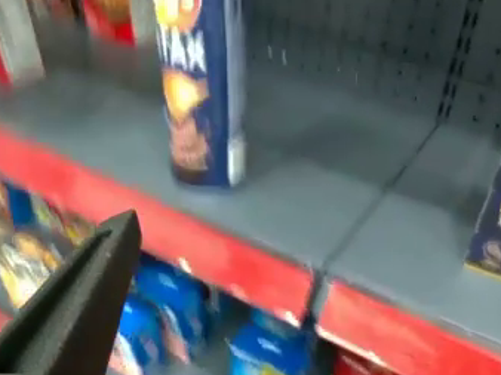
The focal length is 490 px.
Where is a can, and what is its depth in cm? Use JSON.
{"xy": [197, 3], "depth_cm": 30.1}
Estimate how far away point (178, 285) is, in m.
0.679
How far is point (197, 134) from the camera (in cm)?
35.8
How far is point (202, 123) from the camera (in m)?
0.352
